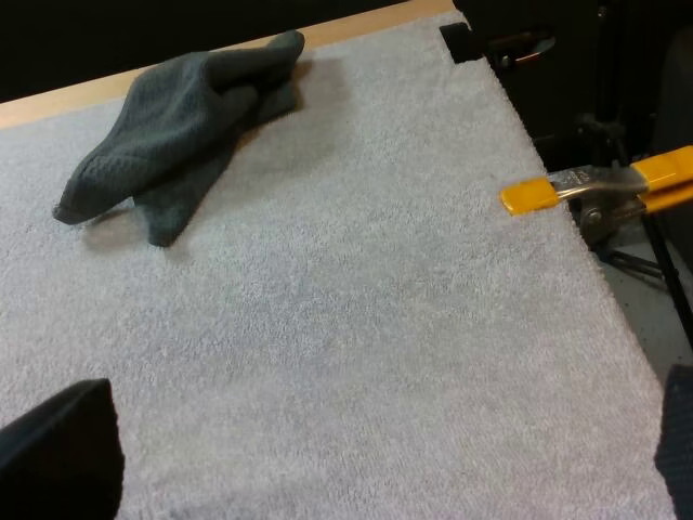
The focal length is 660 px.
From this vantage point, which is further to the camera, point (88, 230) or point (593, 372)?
point (88, 230)

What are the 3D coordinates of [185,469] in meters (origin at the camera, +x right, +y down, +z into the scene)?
(-0.093, 0.110, 0.365)

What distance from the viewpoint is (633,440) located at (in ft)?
1.097

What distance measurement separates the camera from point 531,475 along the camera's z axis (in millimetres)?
332

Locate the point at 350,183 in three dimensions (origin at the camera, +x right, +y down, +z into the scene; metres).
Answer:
(-0.003, -0.067, 0.511)

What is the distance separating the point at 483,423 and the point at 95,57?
67.5 centimetres

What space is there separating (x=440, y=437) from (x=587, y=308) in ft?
0.401

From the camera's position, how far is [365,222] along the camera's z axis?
47.9cm

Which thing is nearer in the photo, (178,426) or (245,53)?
(178,426)

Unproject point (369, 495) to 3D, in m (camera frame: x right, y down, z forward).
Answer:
(0.008, 0.115, 0.338)

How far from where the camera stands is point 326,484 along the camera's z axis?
0.346 meters

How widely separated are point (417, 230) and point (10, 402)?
0.937 ft

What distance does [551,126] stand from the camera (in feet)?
3.937

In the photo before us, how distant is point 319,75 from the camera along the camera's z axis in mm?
626

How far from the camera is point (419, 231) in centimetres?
46.4

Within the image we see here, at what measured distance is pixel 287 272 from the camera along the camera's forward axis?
45.6 cm

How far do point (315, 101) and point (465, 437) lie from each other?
35.6cm

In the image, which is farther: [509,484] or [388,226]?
[388,226]

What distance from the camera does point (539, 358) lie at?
377 millimetres

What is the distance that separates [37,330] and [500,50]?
464 millimetres

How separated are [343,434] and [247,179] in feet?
0.817
